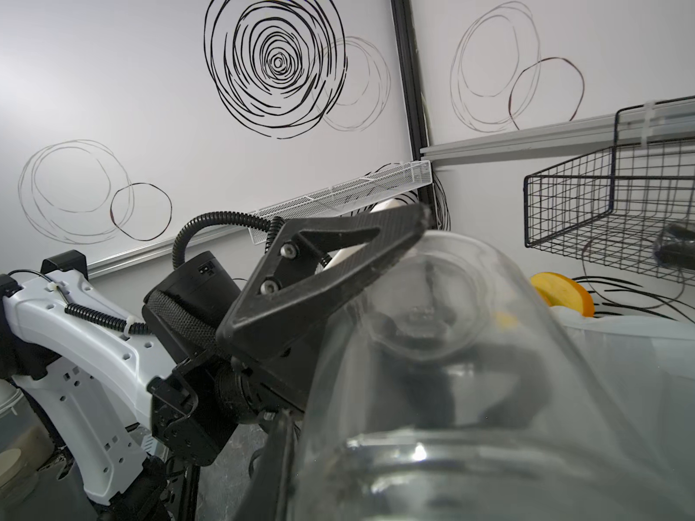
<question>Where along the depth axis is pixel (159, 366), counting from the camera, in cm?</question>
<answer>23.7 centimetres.</answer>
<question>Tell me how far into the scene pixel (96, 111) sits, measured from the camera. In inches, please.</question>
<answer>20.5 inches.</answer>
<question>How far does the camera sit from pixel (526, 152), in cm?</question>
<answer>57.1 centimetres.</answer>
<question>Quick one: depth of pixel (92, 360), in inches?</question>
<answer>9.5 inches.</answer>
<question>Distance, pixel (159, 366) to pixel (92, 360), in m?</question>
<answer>0.068 metres.</answer>
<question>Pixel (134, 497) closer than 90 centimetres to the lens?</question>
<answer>Yes.</answer>
